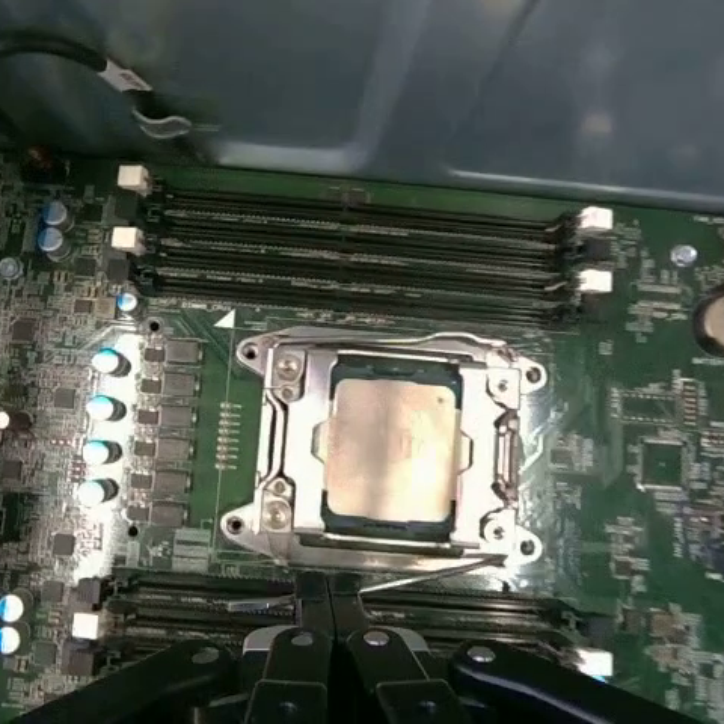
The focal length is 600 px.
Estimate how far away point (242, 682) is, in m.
0.11
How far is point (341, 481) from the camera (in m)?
0.18
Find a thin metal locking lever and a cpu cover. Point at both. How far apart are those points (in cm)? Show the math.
Thin metal locking lever: at (450, 572), depth ≈ 18.8 cm
Cpu cover: at (288, 438), depth ≈ 18.8 cm
Gap across the image ≈ 6.6 cm
Depth gap = 18.8 - 18.8 = 0.0 cm
Total distance = √(gap across the image² + depth gap²) = √(6.6² + 0.0²) = 6.6 cm
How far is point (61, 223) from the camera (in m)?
0.19
